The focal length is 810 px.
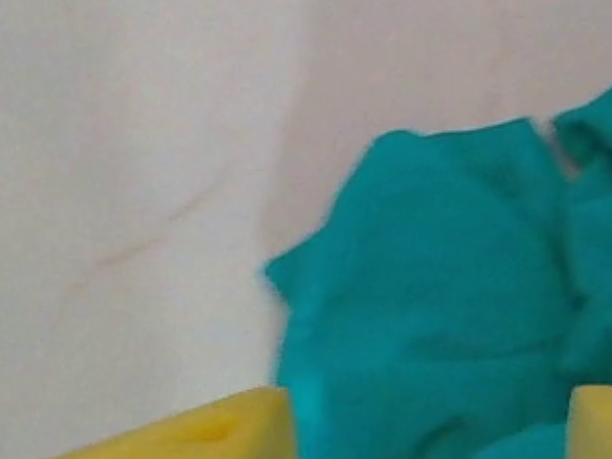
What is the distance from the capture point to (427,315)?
289 millimetres

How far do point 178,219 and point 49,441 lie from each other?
9.6cm

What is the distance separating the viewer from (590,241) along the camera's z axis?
0.288 meters

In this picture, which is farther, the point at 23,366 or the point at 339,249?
the point at 23,366

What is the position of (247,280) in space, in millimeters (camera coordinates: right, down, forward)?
(-22, 20, 334)

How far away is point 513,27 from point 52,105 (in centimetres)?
21.3

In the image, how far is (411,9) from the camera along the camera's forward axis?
0.362 m

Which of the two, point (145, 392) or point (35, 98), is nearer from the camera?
point (145, 392)

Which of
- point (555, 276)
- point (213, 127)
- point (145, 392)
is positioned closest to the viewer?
point (555, 276)

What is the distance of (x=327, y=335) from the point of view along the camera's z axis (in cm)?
29.1

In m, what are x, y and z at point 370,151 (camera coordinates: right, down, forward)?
(0.025, -0.030, 0.313)

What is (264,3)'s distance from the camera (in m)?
0.378

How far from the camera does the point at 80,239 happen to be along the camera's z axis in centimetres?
35.4

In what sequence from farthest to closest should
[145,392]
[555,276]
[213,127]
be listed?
[213,127]
[145,392]
[555,276]

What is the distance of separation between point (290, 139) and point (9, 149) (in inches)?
4.98

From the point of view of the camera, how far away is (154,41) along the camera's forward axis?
0.381 meters

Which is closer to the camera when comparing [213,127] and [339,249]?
[339,249]

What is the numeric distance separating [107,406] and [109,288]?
0.046 meters

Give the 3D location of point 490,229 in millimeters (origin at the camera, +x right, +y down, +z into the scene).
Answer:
(69, 0, 295)

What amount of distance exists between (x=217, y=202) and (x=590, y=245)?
0.507 ft

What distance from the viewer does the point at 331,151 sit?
1.135 feet

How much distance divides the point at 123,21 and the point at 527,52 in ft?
0.627

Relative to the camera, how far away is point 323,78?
359 mm
